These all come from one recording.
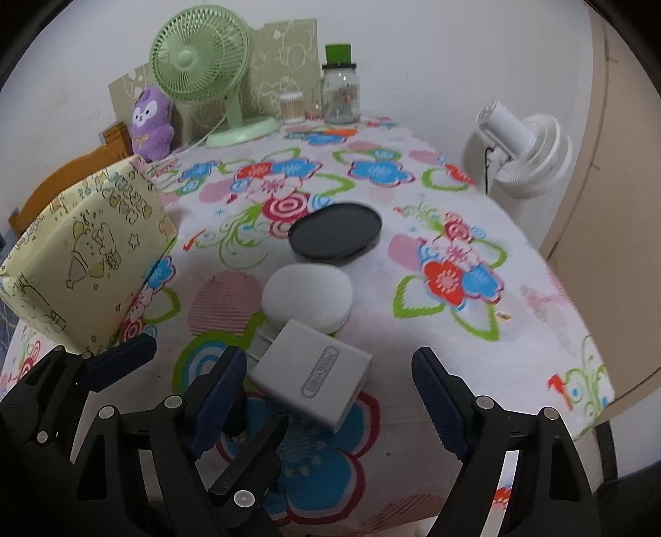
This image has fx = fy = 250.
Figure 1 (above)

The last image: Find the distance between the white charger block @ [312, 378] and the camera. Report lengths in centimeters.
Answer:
10.3 cm.
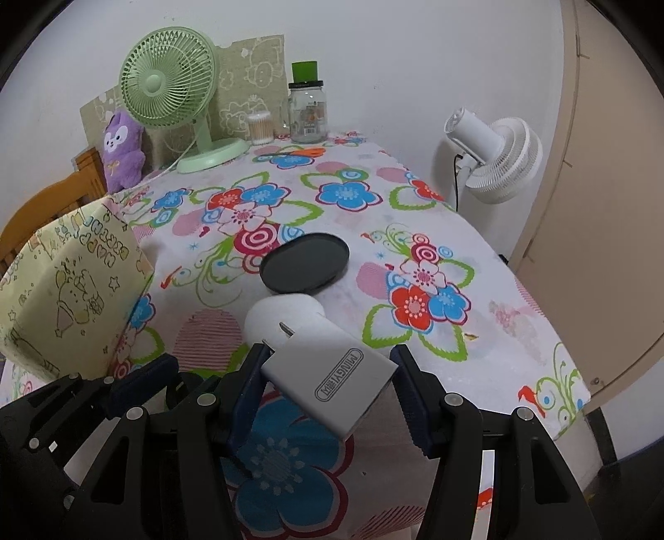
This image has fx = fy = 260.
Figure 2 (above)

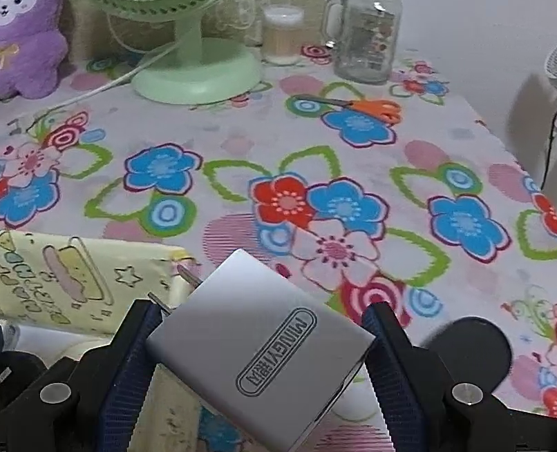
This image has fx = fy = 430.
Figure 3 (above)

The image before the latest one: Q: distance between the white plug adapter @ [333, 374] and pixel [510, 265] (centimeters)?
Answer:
138.6 cm.
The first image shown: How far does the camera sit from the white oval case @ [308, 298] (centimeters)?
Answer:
14.2 cm.
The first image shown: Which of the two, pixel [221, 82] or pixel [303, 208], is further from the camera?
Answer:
Pixel [221, 82].
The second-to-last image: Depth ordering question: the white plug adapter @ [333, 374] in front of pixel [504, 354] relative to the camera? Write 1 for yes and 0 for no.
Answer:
1
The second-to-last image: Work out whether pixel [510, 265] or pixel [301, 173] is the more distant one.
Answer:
Pixel [510, 265].
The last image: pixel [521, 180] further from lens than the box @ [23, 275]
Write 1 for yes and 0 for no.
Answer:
1
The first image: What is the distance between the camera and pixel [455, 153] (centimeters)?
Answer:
64.7 cm.
